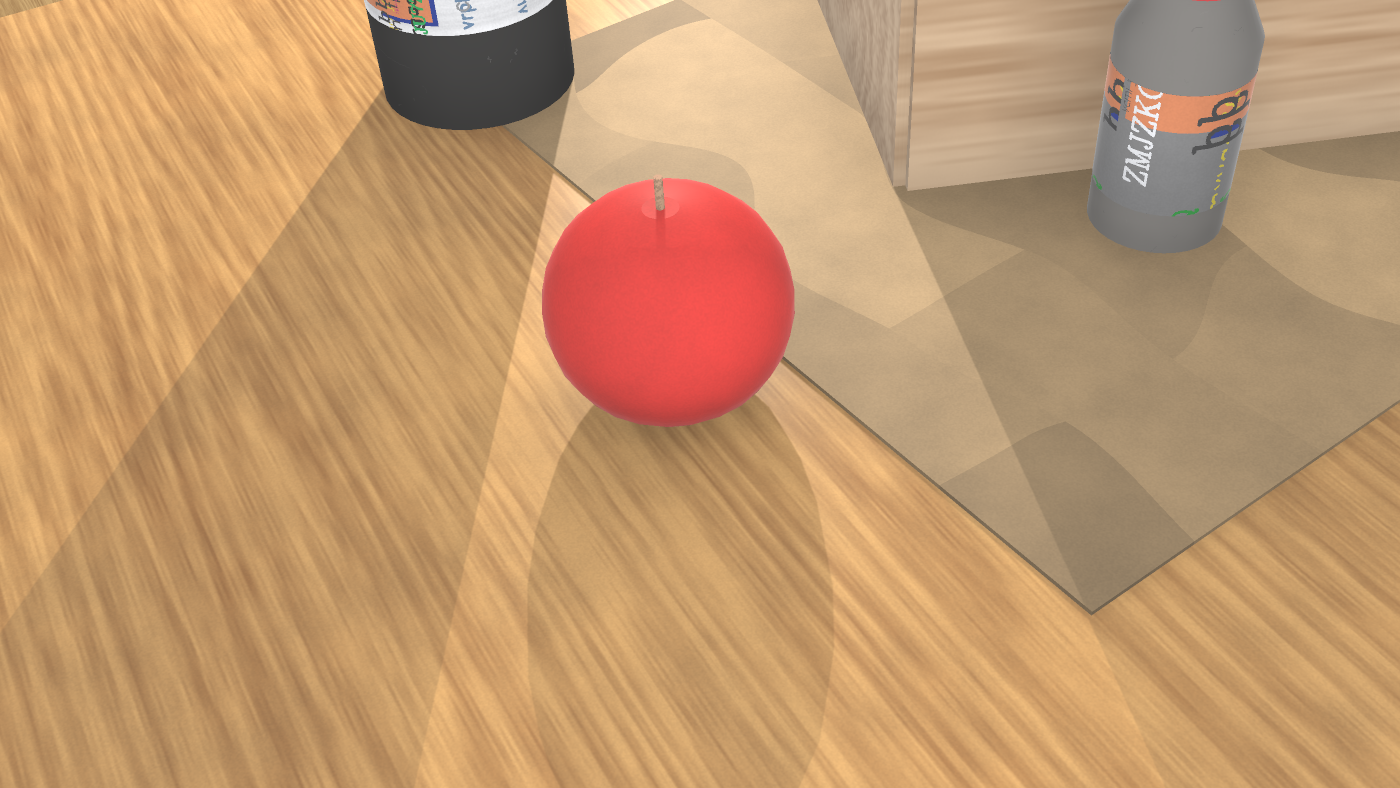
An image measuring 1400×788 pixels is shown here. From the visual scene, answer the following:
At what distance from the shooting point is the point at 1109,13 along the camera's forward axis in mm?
486

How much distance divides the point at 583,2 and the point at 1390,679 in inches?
16.73

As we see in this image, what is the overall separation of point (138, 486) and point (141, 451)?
0.049ft

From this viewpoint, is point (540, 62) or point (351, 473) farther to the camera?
point (540, 62)

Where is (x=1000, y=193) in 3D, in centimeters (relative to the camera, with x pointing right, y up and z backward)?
(10.5, 7.0, -51.9)

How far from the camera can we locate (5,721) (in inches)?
14.85

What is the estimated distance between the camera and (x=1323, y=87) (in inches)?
20.38

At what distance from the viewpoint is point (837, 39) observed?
59.4 cm

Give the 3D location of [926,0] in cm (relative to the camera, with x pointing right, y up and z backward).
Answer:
(7.2, 12.5, -47.4)

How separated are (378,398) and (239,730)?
12.2 cm

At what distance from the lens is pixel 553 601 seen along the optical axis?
0.397 metres

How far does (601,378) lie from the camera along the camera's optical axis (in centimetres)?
41.1

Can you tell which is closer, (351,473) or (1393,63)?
(351,473)

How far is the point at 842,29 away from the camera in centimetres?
58.1

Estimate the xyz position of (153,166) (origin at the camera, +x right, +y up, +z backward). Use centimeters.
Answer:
(-20.6, 8.6, -56.3)

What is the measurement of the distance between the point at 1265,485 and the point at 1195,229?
0.353 feet

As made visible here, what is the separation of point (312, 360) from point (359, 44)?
0.202m

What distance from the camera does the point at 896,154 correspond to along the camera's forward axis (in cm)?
51.7

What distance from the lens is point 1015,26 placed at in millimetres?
485

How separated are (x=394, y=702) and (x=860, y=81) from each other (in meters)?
0.301
